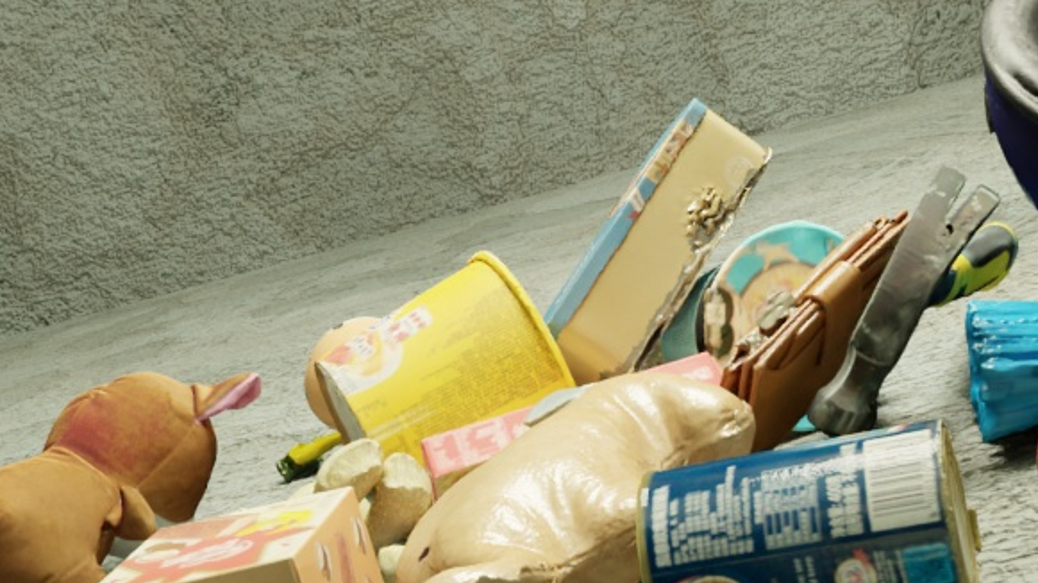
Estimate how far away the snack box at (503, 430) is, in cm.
82.4
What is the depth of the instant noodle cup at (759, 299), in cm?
92.7
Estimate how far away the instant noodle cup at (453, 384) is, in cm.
88.9
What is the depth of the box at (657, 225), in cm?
92.8
